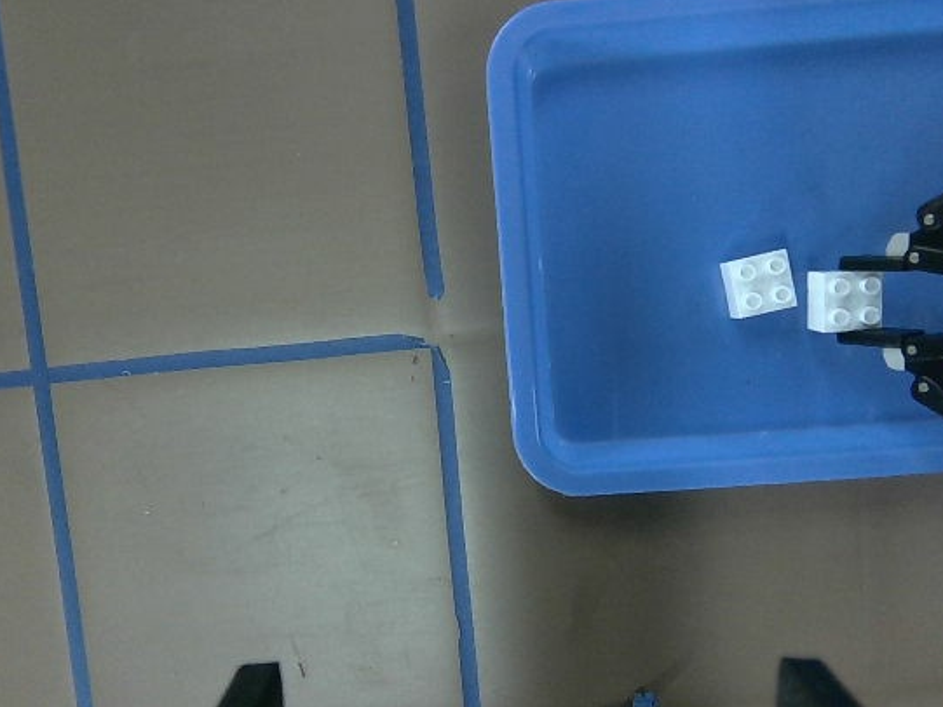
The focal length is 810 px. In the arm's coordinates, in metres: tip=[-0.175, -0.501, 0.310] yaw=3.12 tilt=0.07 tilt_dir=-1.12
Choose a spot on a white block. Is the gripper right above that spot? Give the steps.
White block: pixel (759, 288)
Going straight down, the gripper lands at: (515, 456)
Offset right in the picture ≈ 0.134 m
Offset up in the picture ≈ 0.090 m
Picture right, in the arm's axes = (cos(yaw), sin(yaw)) = (cos(3.12), sin(3.12)) = (-1.000, 0.022)
Picture up, in the arm's axes = (-sin(yaw), cos(yaw)) = (-0.022, -1.000)
Move = offset right · picture right + offset up · picture up = 0.134 · (-1.000, 0.022) + 0.090 · (-0.022, -1.000) = (-0.136, -0.087) m
New position = tip + move = (-0.175, -0.501) + (-0.136, -0.087) = (-0.311, -0.588) m
Distance to move = √((-0.136)² + (-0.087)²) = 0.161 m
Lined up (within 0.02 m)? 0.161 ≥ 0.02, so no
